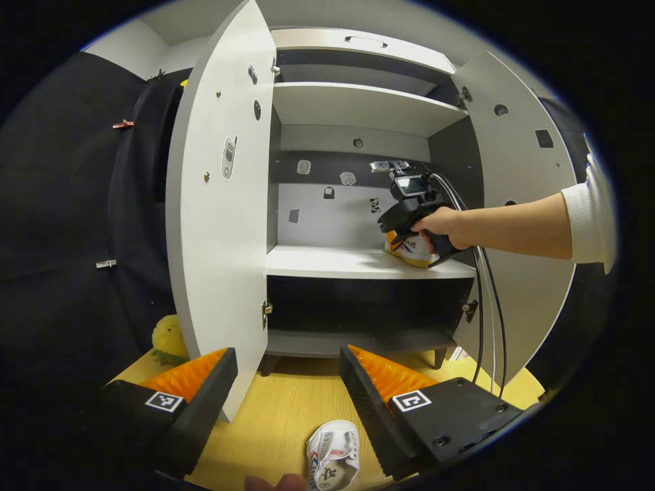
How much distance separates the camera from the white shoe cabinet at (357,262) in cm? roughly 47.3cm
how far away is the yellow toy at (167,337) from the camera in this shot
I need it in cm. roughly 41.6cm
Verify: point (127,185) has smaller depth from the camera than point (241,296). no
From the camera's point of view, which is nearer: point (437,113) or point (434,304)? point (437,113)
What's the range from the camera to point (338,320) in cm? roughly 58.0cm
distance from camera to point (263,83) in cm? roughly 26.6cm
Camera distance of point (299,200) in cm? roughly 63.6cm
Distance, the white shoe cabinet at (357,262) to the yellow toy at (167,337) in cm? roughly 54.0cm
